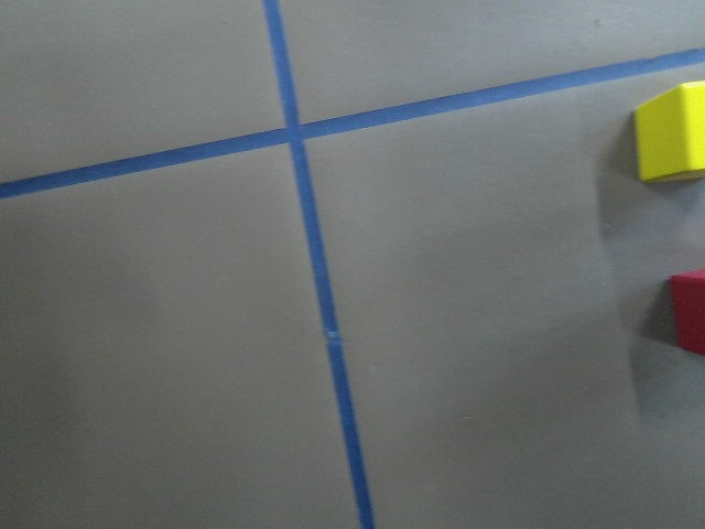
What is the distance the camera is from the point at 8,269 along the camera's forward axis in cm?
32.2

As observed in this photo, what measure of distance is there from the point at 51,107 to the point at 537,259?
12.86 inches

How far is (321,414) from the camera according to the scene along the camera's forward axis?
1.100 feet

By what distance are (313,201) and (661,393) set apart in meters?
0.268

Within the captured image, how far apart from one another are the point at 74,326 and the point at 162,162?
0.118 metres

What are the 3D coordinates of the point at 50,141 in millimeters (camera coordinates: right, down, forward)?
(-191, -79, 322)

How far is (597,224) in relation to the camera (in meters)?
0.341

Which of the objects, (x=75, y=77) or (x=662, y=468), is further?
(x=662, y=468)

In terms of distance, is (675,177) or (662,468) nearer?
(675,177)

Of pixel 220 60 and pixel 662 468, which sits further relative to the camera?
pixel 662 468

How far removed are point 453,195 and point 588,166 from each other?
0.093 m

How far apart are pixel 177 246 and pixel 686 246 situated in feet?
1.106

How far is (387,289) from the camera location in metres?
0.336

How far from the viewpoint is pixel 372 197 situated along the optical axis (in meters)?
0.334

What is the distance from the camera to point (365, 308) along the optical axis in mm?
335

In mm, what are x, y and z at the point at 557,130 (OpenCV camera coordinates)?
(135, -90, 338)

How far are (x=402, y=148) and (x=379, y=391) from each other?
160 millimetres

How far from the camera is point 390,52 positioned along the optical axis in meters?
0.332

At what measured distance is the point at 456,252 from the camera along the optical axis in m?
0.338

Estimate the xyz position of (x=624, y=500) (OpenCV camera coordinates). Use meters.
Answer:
(0.185, 0.159, 0.348)

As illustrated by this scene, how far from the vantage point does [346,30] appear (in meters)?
0.330
